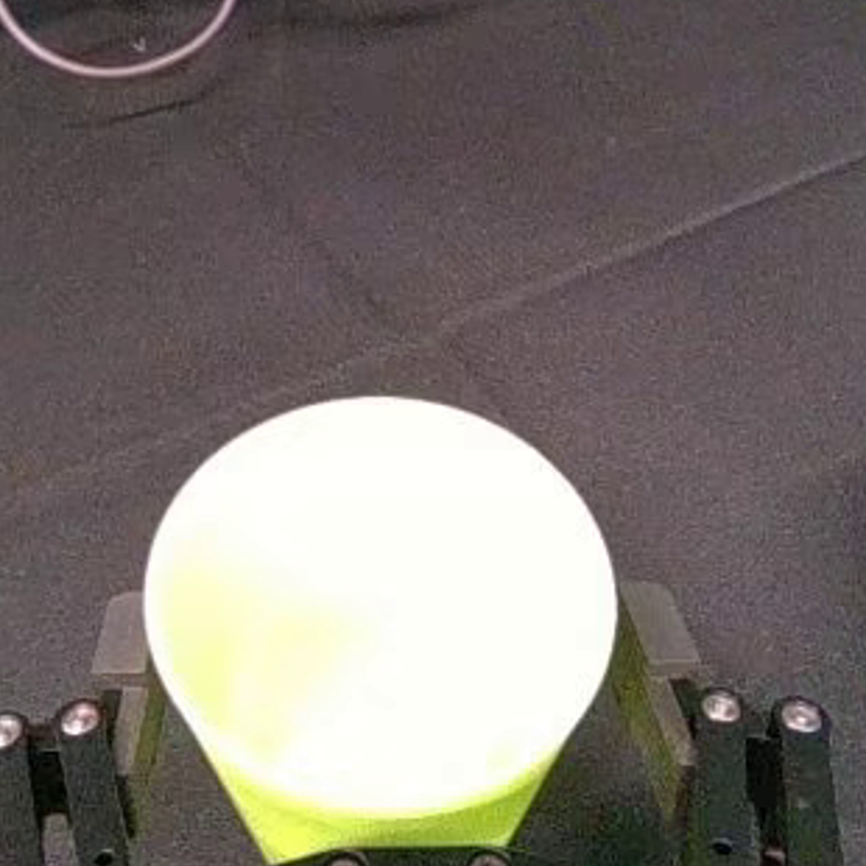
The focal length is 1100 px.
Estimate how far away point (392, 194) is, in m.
0.343
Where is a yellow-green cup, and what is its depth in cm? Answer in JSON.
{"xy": [384, 593], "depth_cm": 17.5}
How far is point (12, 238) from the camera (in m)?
0.334
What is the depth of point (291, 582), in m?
0.172
